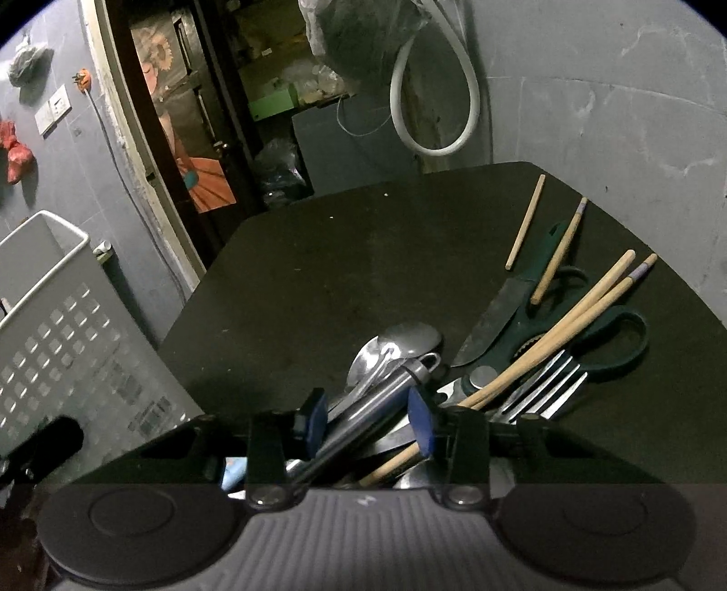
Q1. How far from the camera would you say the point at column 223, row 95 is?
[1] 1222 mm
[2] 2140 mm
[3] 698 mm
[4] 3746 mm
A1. 1

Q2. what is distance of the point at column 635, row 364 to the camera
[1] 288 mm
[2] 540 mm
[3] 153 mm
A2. 3

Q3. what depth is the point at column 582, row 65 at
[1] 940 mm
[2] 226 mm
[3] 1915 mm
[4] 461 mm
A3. 2

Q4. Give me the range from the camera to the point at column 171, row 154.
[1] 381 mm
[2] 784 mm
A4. 2

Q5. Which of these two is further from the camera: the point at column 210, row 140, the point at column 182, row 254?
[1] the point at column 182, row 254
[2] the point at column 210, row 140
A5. 2

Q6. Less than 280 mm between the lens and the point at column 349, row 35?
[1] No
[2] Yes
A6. 1

